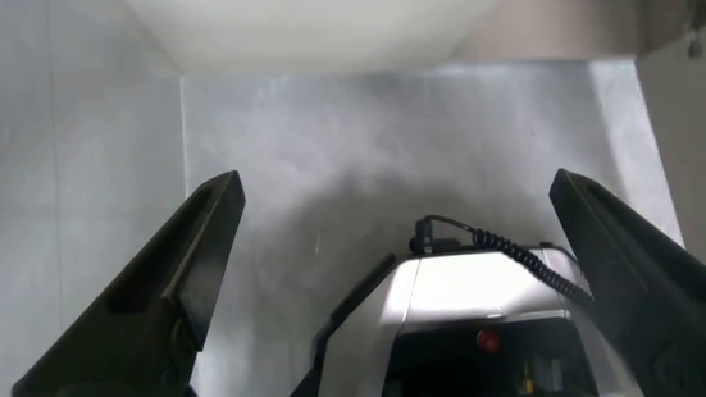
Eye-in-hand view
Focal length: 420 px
Comparing how far point (135, 242) and point (536, 201) are from the camera, the farther is point (536, 201).
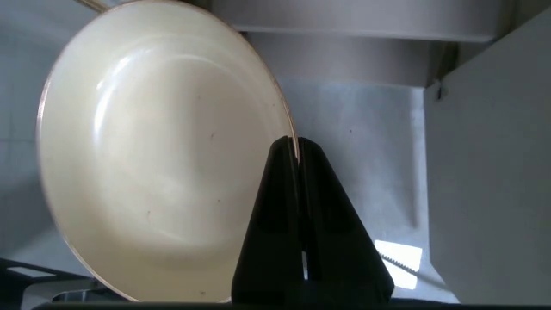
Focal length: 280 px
Comparing how far point (404, 166) and point (393, 26) are from the camera, the farther is point (404, 166).
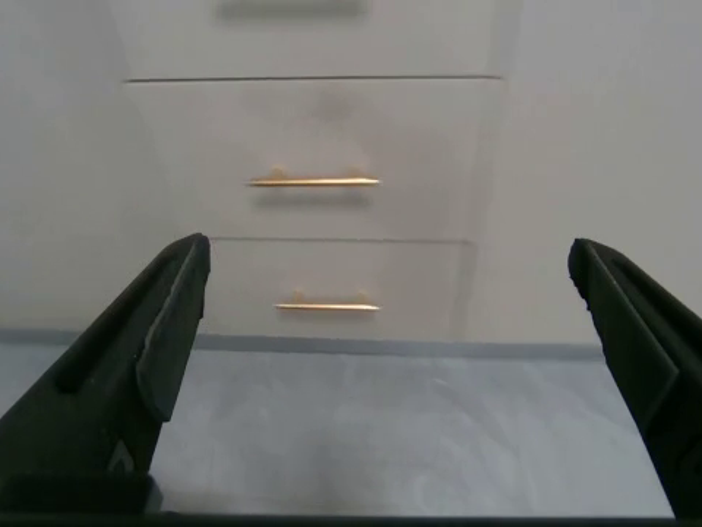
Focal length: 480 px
Comparing how far point (326, 84) and point (82, 218) are from the camera, the farther is point (82, 218).
